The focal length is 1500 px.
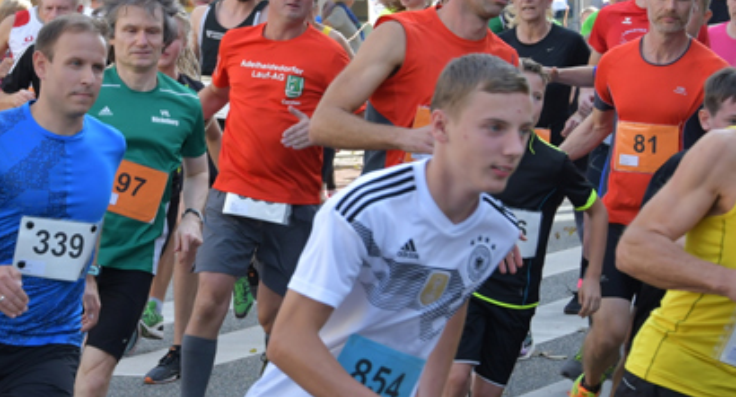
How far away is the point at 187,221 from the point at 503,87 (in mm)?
2749

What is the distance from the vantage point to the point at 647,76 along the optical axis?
249 inches

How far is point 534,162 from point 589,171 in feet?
8.32

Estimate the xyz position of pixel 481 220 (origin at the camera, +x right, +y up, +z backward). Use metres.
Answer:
(0.25, -0.05, -3.34)

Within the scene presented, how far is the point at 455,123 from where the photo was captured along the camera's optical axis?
324cm

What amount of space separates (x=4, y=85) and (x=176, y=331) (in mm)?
1458

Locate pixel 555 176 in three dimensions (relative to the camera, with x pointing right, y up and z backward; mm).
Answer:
(674, 78, -5412)

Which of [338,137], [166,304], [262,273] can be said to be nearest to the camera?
[338,137]

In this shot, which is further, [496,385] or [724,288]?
[496,385]

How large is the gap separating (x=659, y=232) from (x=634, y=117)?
2.67 meters

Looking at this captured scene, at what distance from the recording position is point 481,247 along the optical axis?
3.36 meters

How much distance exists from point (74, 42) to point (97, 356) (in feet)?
4.18

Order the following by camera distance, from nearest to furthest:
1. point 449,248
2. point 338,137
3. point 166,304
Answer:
point 449,248, point 338,137, point 166,304

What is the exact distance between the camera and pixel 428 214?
323cm

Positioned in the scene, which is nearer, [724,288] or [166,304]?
[724,288]

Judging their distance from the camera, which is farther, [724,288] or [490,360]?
[490,360]

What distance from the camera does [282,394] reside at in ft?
10.9

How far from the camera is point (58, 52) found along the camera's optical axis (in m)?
4.49

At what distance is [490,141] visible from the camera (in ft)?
10.4

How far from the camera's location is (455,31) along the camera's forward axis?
18.2ft

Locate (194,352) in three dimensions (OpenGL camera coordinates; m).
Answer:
(-0.69, -0.61, -5.94)

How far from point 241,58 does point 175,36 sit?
0.31 m

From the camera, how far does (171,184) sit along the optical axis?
6.02 m
